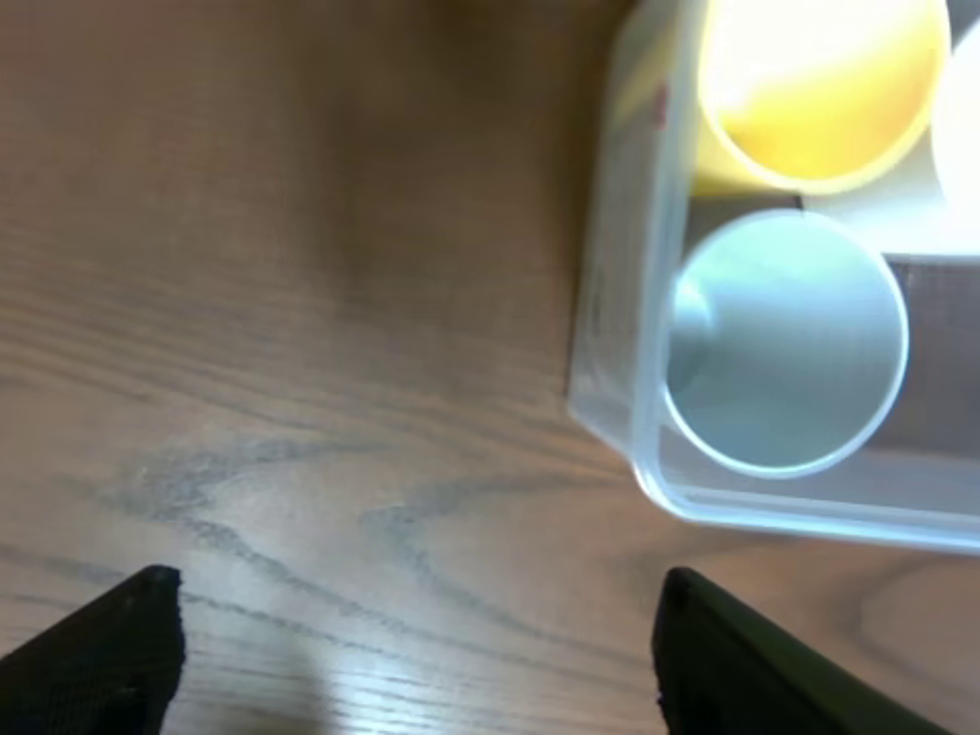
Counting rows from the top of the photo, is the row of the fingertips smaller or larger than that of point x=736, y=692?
Smaller.
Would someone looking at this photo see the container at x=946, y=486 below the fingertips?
No.
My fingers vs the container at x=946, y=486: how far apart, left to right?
Right: 24.2 cm.
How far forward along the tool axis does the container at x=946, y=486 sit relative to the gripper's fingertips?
17.2 cm.
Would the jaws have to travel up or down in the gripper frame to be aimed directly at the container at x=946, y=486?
Down.
